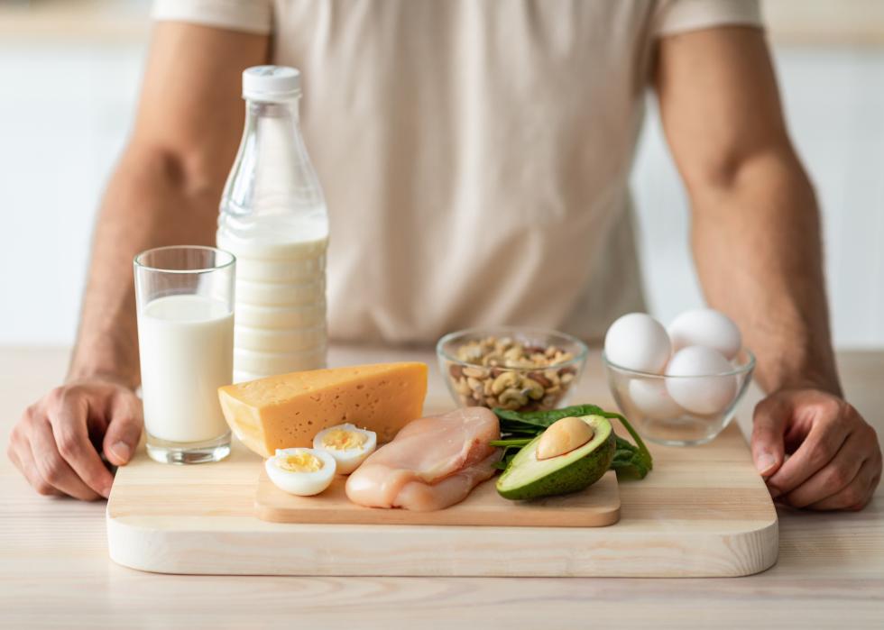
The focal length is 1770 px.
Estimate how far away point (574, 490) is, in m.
1.109
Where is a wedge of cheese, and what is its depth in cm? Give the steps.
Pixel: (323, 403)
Edges: (225, 417), (426, 388)
Size in pixels = sqrt((426 - 225)^2 + (417 - 388)^2) = 203 px
Actual size: about 13.2 cm
Depth = focal length * actual size / size in pixels = 1770 * 13.2 / 203 = 115.1 cm
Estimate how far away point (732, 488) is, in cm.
115.0
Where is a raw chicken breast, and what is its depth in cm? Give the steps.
Pixel: (429, 462)
Edges: (350, 498), (500, 430)
Size in pixels = sqrt((500 - 350)^2 + (498 - 430)^2) = 165 px
Actual size: about 10.3 cm
Depth = focal length * actual size / size in pixels = 1770 * 10.3 / 165 = 110.5 cm
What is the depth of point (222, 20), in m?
1.433
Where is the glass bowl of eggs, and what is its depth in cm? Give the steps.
Pixel: (677, 375)
Edges: (602, 359), (746, 388)
Size in pixels = sqrt((746 - 602)^2 + (388 - 359)^2) = 147 px
Actual size: about 10.1 cm
Depth = focal length * actual size / size in pixels = 1770 * 10.1 / 147 = 121.6 cm
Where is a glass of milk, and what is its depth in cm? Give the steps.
Pixel: (185, 351)
Edges: (185, 246), (185, 462)
Size in pixels = 462 - 246 = 216 px
Actual size: about 14.2 cm
Depth = focal length * actual size / size in pixels = 1770 * 14.2 / 216 = 116.4 cm
